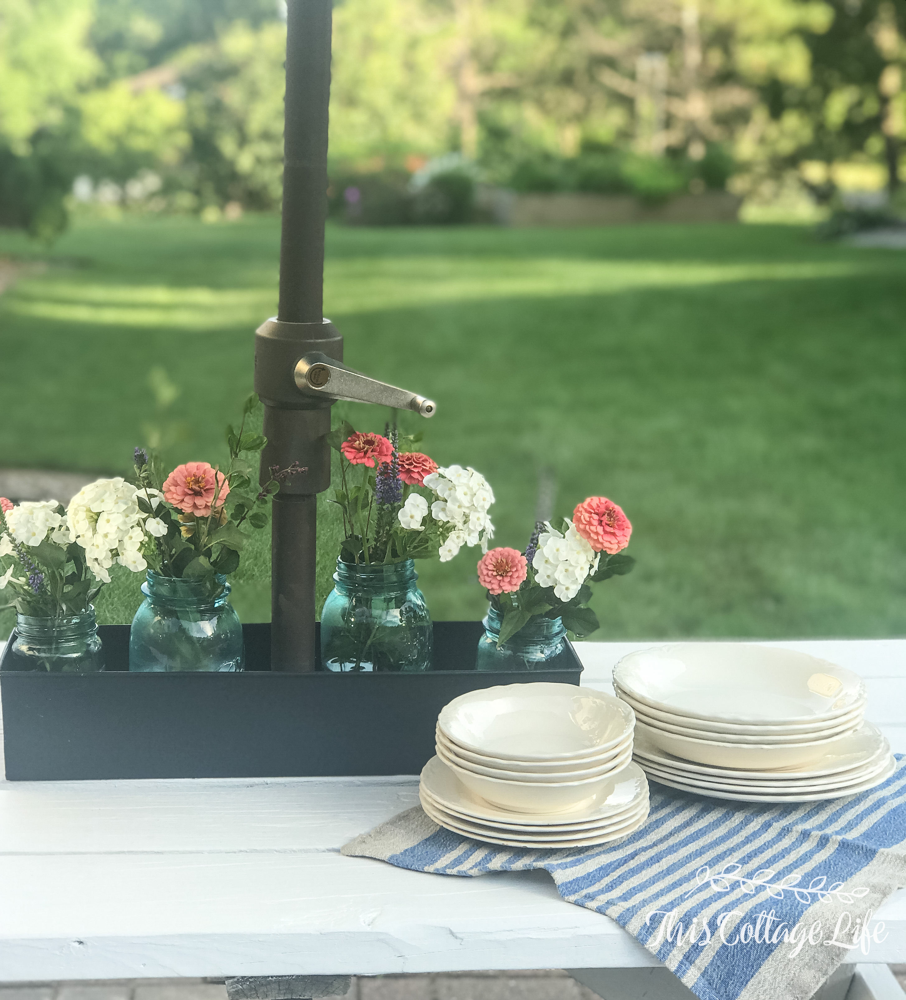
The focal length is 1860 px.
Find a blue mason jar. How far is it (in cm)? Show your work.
Position in the image: (376, 620)
Edges: (370, 565), (382, 670)
Size in pixels = sqrt((382 - 370)^2 + (670 - 565)^2) = 106 px
Real size: about 12.5 cm
Depth = focal length * real size / size in pixels = 1860 * 12.5 / 106 = 219.3 cm
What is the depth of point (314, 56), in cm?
209.2
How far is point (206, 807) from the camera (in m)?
2.084
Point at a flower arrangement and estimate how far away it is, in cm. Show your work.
Position in the image: (204, 508)
Edges: (152, 570), (264, 438)
Size in pixels = sqrt((264 - 152)^2 + (570 - 438)^2) = 173 px
Real size: about 19.9 cm
Depth = focal length * real size / size in pixels = 1860 * 19.9 / 173 = 214.0 cm
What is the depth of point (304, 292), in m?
2.128
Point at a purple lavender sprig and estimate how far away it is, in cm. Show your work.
Position in the image: (390, 476)
Edges: (386, 505), (395, 428)
Size in pixels = sqrt((395 - 386)^2 + (505 - 428)^2) = 78 px
Real size: about 9.1 cm
Depth = focal length * real size / size in pixels = 1860 * 9.1 / 78 = 217.0 cm
